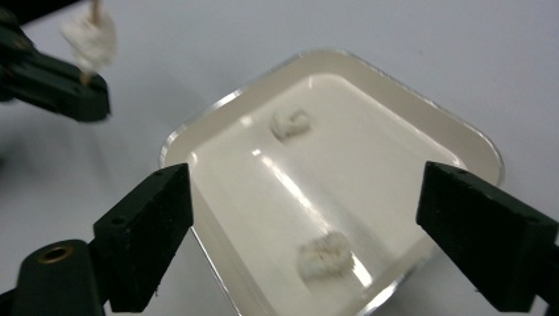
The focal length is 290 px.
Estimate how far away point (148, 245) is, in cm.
6.7
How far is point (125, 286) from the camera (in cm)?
6.2
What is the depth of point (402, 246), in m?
0.139
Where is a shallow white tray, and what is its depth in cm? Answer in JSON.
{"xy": [327, 181], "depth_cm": 16.7}
